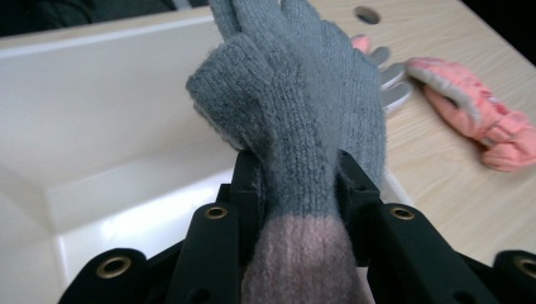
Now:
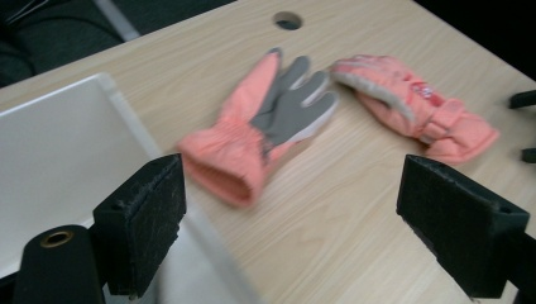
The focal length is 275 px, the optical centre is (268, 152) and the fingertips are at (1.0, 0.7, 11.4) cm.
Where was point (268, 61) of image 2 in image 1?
[360, 42]
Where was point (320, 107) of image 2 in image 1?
[396, 93]
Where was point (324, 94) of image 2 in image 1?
[398, 84]
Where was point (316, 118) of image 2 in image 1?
[390, 103]
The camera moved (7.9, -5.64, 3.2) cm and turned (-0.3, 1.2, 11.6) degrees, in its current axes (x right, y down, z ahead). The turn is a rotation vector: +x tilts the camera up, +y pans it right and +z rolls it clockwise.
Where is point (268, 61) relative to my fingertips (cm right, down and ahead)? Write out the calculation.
Match in image 1: (360, 42)
Lens distortion: small
Without the rotation = (360, 42) rotated by (0.3, -1.2, -11.6) degrees = (330, 25)
Parallax in x = 330 - 268 = 62 px
Pixels from centre = 330 - 268 = 62 px
Depth = (focal length * move right - pixels from centre * move ahead) / parallax = (275 * 7.9 - 62 * 3.2) / 62 = (2172.5 - 198.4) / 62 = 1974.1 / 62 = 31.8 cm
Right of the camera = (x - centre x) * depth / focal length = (268 - 268) * 31.8 / 275 = 0.0 cm
Down from the camera = (y - centre y) * depth / focal length = (61 - 152) * 31.8 / 275 = -10.5 cm
From the fingertips = (right, down, depth) - fingertips = (0.0, -10.5, 31.8) - (1.0, 0.7, 11.4) = (-1.0, -11.2, 20.4) cm
Would closing now pinch that exact spot? no
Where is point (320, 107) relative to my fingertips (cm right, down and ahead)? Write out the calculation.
Match in image 1: (396, 93)
Lens distortion: small
Without the rotation = (396, 93) rotated by (0.3, -1.2, -11.6) degrees = (375, 68)
Parallax in x = 375 - 320 = 55 px
Pixels from centre = 375 - 268 = 107 px
Depth = (focal length * move right - pixels from centre * move ahead) / parallax = (275 * 7.9 - 107 * 3.2) / 55 = (2172.5 - 342.4) / 55 = 1830.1 / 55 = 33.3 cm
Right of the camera = (x - centre x) * depth / focal length = (320 - 268) * 33.3 / 275 = 6.3 cm
Down from the camera = (y - centre y) * depth / focal length = (107 - 152) * 33.3 / 275 = -5.4 cm
From the fingertips = (right, down, depth) - fingertips = (6.3, -5.4, 33.3) - (1.0, 0.7, 11.4) = (5.3, -6.1, 21.9) cm
Would closing now pinch that exact spot? no
